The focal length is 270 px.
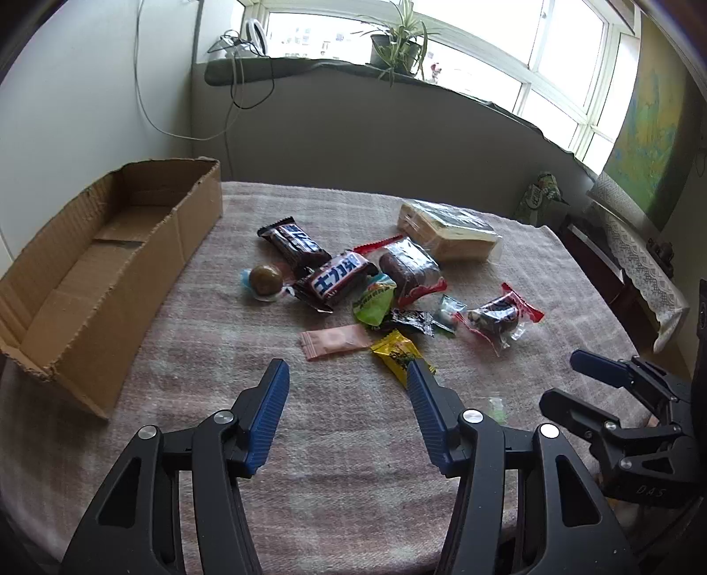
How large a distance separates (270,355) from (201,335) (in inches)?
2.12

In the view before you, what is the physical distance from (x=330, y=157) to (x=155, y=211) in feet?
1.77

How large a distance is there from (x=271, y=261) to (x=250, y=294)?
43 millimetres

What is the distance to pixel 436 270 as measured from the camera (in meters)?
0.22

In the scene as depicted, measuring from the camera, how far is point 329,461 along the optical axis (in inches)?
5.25

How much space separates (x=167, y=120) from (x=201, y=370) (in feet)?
1.97

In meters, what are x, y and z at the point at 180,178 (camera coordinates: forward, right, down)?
(0.248, -0.193, -0.133)

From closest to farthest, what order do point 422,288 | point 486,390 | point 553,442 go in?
point 553,442 → point 486,390 → point 422,288

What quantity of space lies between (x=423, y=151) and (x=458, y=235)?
1.835 ft

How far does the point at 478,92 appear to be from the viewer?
1.15 meters

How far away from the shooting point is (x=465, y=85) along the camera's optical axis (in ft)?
3.66

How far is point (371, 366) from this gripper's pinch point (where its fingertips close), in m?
0.06

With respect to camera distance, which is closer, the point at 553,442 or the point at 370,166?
the point at 553,442

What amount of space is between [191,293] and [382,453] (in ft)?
0.61

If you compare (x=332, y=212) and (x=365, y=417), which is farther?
(x=332, y=212)

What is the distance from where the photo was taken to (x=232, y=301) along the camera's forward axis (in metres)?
0.20

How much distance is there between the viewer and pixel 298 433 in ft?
0.47

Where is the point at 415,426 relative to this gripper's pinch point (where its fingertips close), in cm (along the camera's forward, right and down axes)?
(2.6, 4.3, 5.0)

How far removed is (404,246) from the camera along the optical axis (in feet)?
0.78

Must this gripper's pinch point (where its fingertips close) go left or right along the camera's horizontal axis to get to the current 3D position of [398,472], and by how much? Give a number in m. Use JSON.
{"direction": "right", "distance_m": 0.030}

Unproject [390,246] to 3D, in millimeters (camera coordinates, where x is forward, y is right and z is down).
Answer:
(235, 37, -42)

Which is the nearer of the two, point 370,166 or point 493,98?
point 370,166

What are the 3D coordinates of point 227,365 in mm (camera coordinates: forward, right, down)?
(162, -79, 47)

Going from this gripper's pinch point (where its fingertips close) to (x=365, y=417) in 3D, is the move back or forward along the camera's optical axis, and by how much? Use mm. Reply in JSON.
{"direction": "forward", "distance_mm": 26}

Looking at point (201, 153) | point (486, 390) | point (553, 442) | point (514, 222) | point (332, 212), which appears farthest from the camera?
point (201, 153)

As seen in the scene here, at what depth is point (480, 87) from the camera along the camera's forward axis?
3.683 feet

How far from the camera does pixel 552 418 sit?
0.363 feet
